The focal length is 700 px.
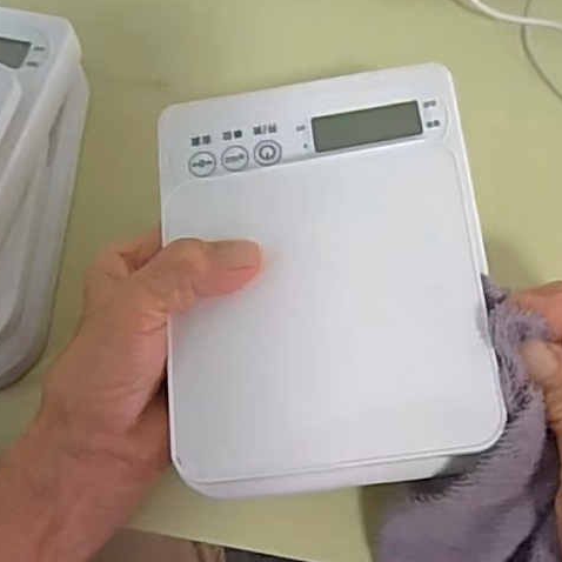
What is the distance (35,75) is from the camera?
340mm

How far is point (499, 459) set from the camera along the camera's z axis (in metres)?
0.24

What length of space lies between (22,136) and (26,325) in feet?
0.29

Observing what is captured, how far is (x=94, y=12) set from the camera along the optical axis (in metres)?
0.43

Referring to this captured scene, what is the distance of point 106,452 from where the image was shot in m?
0.28

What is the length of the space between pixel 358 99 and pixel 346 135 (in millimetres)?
18

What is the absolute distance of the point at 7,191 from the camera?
325mm

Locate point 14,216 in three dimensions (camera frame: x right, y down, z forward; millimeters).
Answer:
(-122, -29, 330)

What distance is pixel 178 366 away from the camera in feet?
0.91

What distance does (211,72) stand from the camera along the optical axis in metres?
0.42

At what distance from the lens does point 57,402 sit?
268 millimetres

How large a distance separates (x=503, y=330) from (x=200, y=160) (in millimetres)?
153

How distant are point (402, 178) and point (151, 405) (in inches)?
5.36

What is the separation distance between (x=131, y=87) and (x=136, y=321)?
189 mm

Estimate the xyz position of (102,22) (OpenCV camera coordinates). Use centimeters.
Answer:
(-10.4, -15.2, 42.3)

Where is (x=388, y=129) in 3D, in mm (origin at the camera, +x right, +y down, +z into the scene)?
(47, -66, 306)

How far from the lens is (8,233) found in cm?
32.7
